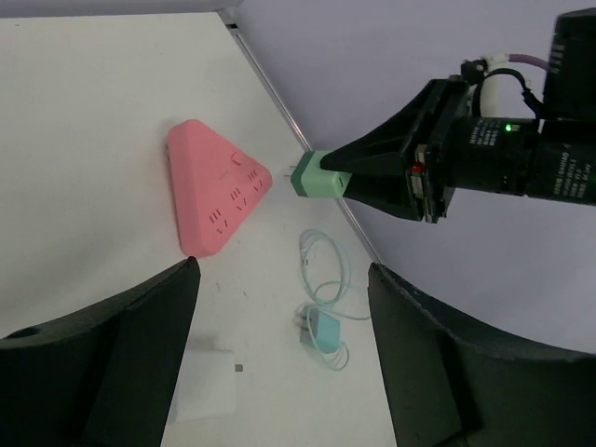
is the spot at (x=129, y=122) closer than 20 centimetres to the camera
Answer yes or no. no
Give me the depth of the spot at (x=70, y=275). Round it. 0.28 metres
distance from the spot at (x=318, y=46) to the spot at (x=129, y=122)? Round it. 0.35 metres
